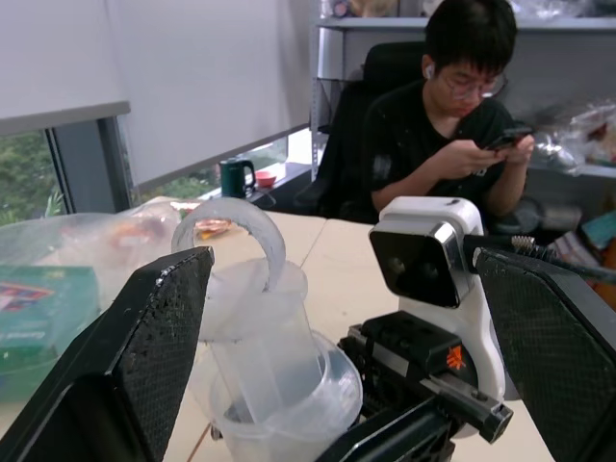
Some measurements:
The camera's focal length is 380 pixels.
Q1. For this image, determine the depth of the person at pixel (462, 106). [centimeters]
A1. approx. 89.4 centimeters

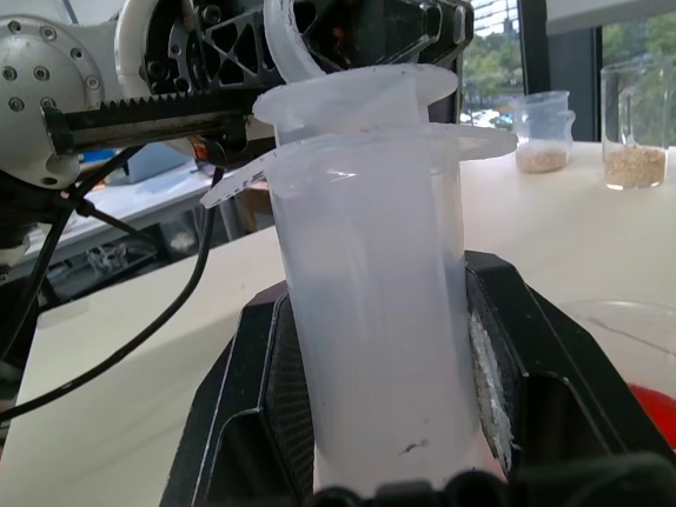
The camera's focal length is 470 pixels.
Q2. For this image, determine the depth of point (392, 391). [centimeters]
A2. approx. 7.7 centimeters

